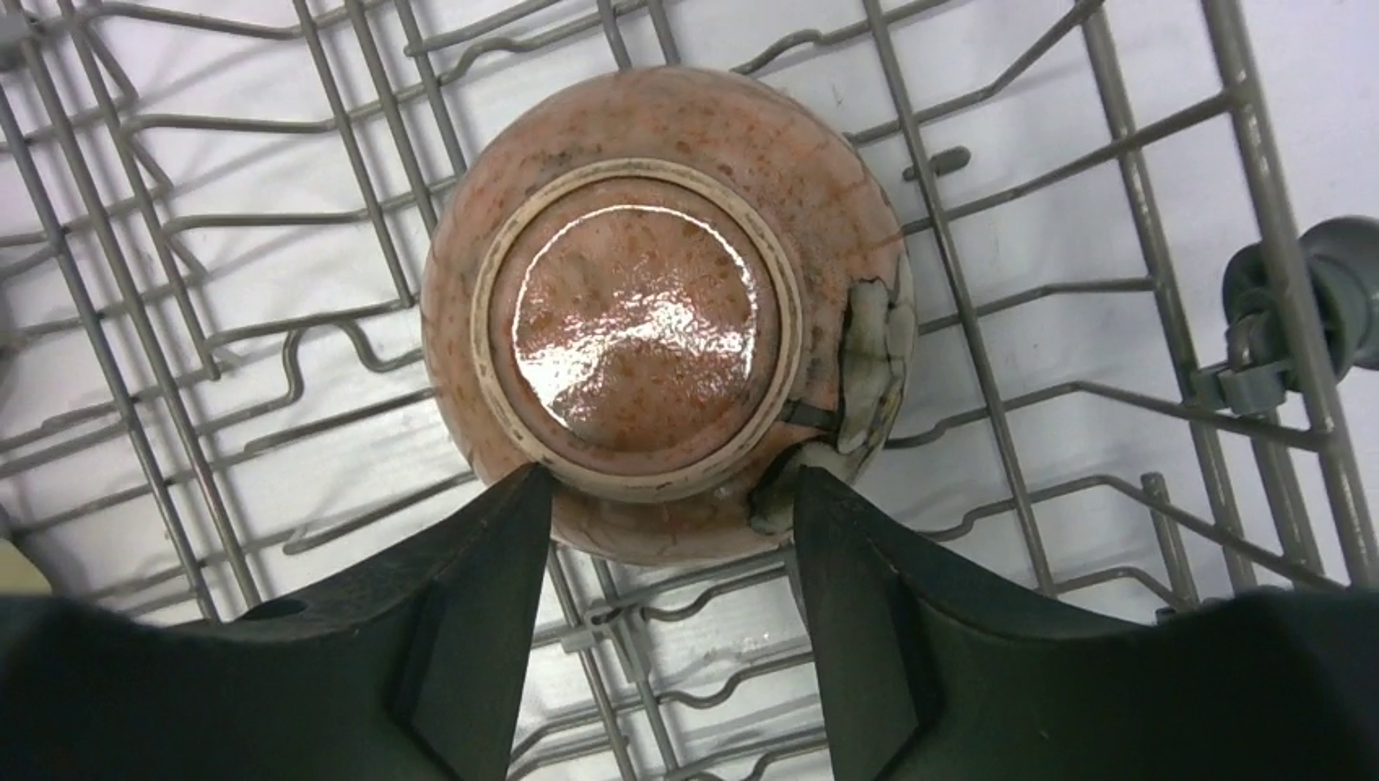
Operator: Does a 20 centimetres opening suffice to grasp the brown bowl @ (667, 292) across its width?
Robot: yes
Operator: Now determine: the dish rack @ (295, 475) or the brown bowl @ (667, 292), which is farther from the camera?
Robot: the dish rack
